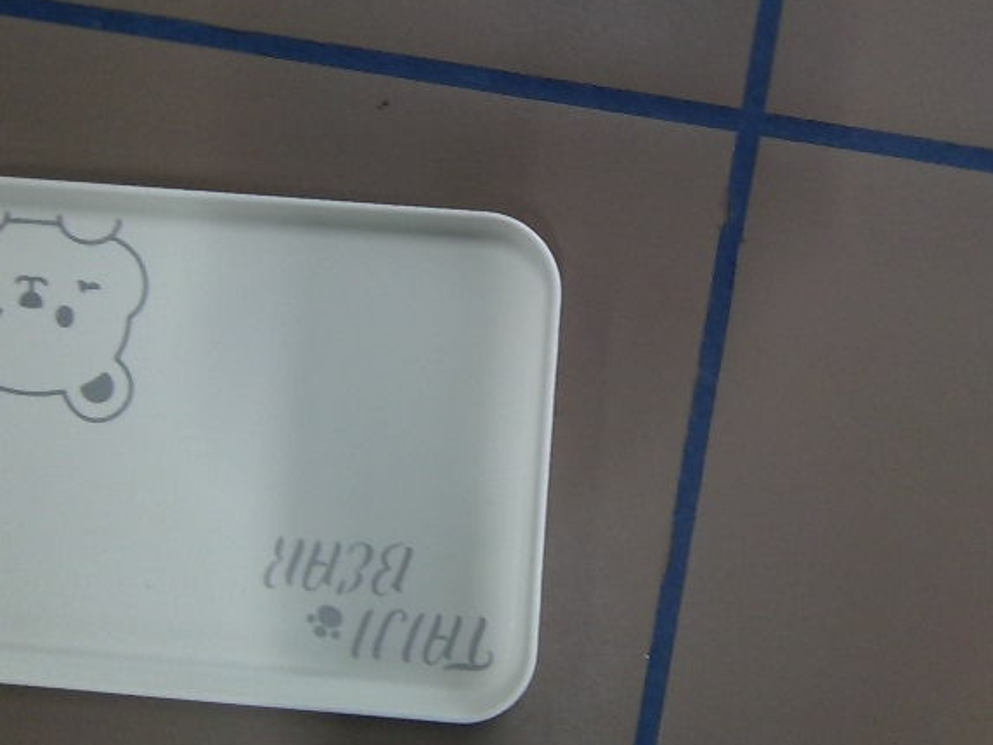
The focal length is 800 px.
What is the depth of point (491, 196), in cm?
35.2
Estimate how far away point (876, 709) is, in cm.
36.4
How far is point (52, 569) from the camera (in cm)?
36.2
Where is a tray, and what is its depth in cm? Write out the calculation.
Pixel: (274, 402)
Edge pixels: (247, 703), (284, 198)
Span in the image = √((284 − 247)² + (703 − 198)²) = 506 px
Actual span ≈ 22.7 cm
Depth = focal length × actual span ÷ span in the image = 800 × 22.7 ÷ 506 = 35.9 cm
